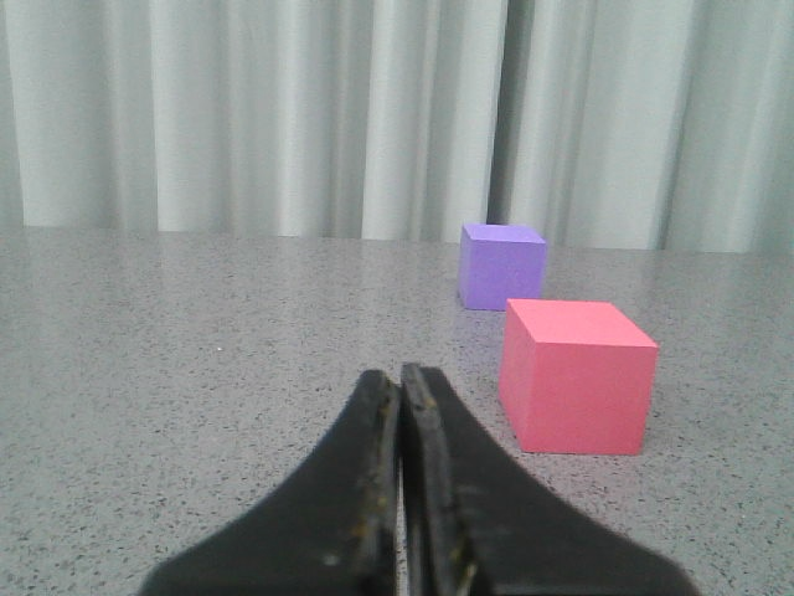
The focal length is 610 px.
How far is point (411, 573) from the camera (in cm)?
10.4
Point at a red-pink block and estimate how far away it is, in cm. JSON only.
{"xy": [577, 360], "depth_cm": 29.4}
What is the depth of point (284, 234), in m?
0.72
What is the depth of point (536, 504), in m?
0.07
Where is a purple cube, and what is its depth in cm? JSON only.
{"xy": [503, 257], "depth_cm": 49.2}
